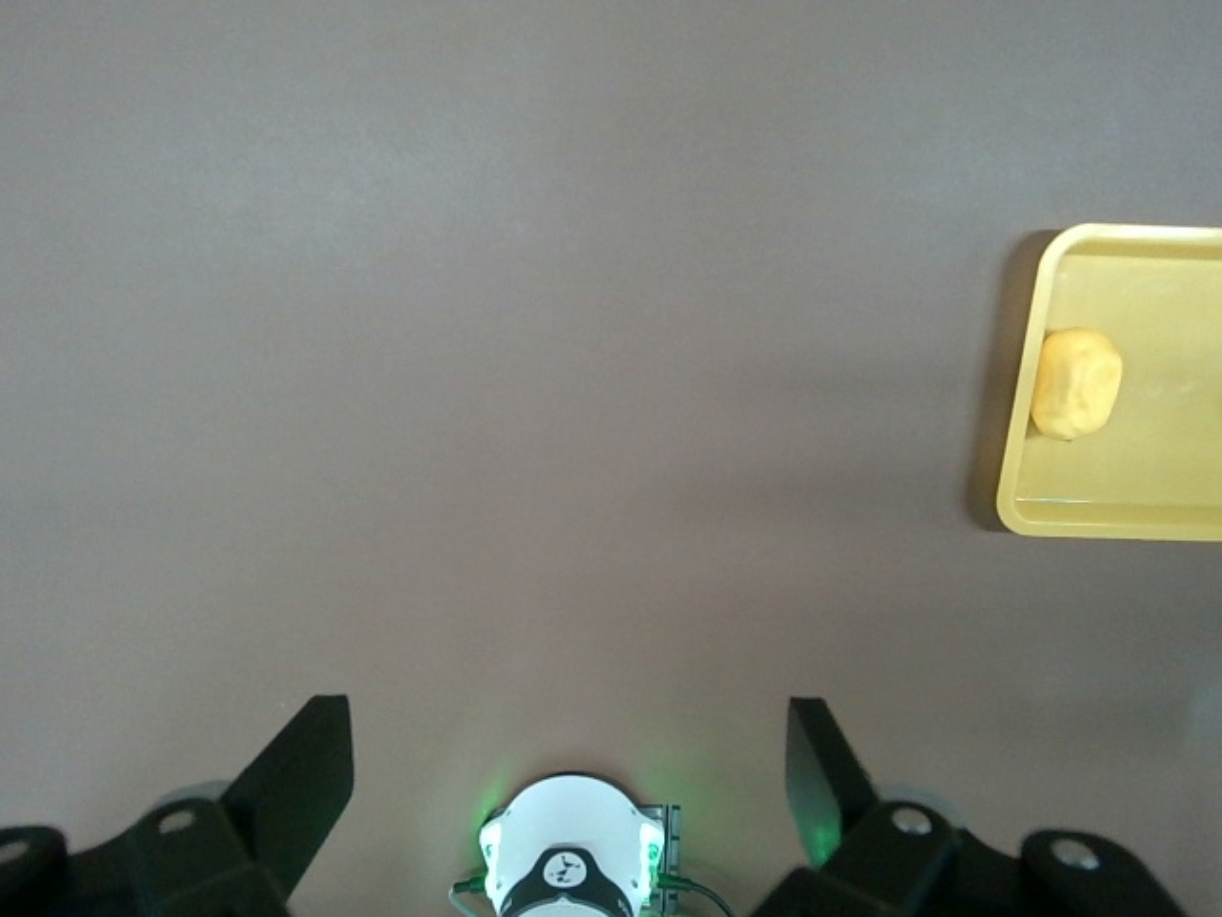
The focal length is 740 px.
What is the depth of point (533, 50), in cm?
56.8
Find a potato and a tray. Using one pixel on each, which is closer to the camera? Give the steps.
Potato: pixel (1079, 371), depth ≈ 59.2 cm
Tray: pixel (1138, 478), depth ≈ 65.6 cm
Comparison: 59.2 < 65.6
Closer to the camera: potato
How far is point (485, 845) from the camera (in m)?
0.738
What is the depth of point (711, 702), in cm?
71.4
